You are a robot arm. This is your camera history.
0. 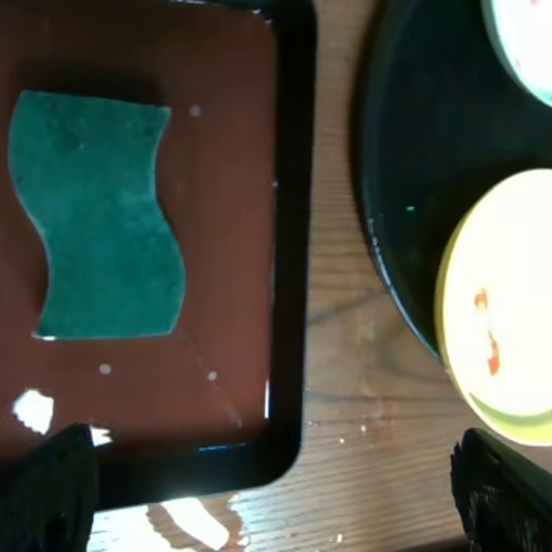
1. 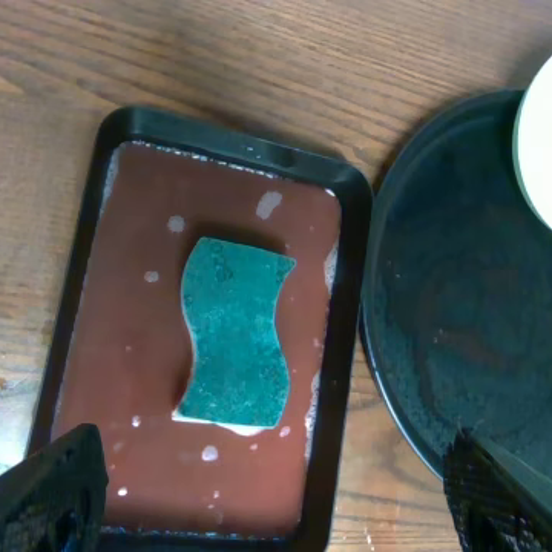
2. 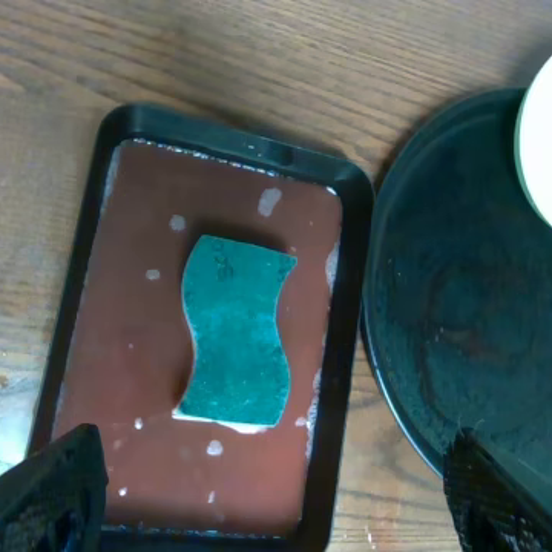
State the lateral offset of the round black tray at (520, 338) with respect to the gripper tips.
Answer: 20.5 centimeters to the right
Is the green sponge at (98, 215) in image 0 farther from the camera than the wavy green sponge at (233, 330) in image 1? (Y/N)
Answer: N
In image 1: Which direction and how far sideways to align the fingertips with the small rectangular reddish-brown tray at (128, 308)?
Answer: 9.8 centimeters to the left
